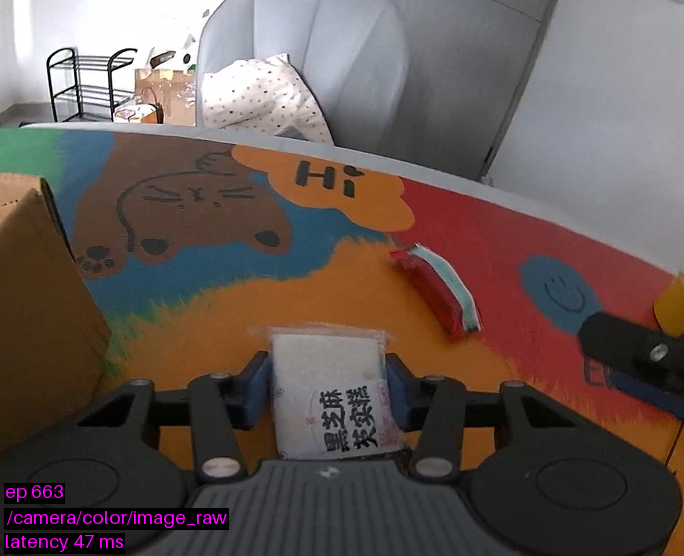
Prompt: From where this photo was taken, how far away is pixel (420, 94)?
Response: About 1.6 m

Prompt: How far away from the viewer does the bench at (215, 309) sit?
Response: About 0.2 m

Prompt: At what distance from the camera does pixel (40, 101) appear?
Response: About 1.6 m

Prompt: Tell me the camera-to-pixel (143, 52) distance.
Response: About 1.2 m

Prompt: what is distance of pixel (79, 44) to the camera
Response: About 1.3 m

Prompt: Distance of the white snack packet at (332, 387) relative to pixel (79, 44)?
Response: About 2.3 m

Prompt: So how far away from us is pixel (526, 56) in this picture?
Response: About 1.3 m

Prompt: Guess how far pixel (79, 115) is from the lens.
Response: About 1.6 m

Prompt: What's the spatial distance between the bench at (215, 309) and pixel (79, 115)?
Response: About 2.3 m

